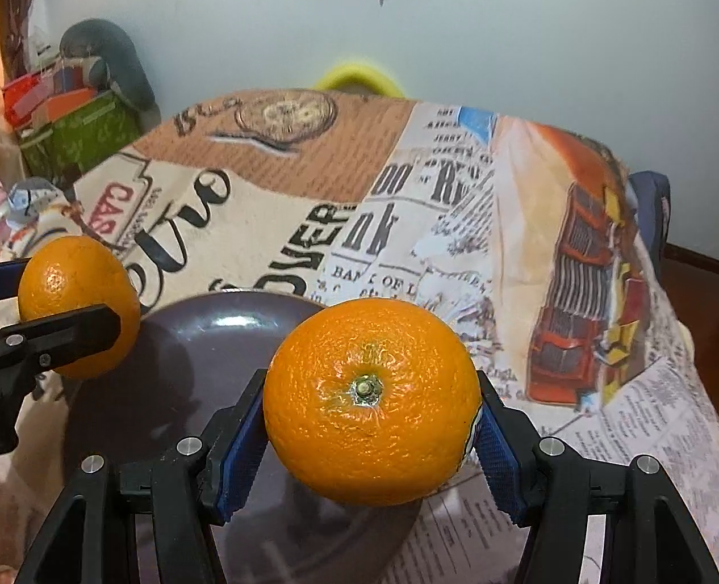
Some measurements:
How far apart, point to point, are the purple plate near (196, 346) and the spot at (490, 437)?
17.5 cm
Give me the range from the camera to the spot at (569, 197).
27.7 cm
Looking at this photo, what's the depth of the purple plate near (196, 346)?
19.6 cm
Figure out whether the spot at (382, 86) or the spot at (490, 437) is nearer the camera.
the spot at (490, 437)
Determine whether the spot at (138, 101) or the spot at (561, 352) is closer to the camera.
the spot at (561, 352)
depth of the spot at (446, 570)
11.7 cm
